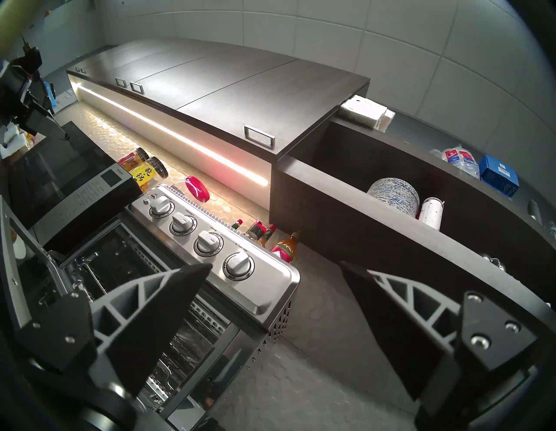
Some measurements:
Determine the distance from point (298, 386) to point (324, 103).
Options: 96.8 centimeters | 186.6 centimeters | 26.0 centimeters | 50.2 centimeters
96.8 centimeters
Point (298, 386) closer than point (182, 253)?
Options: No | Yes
No
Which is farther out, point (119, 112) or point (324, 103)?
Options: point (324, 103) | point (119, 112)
point (119, 112)
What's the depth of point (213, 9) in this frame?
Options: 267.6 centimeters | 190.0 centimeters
190.0 centimeters
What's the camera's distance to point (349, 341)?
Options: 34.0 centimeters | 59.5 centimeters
59.5 centimeters
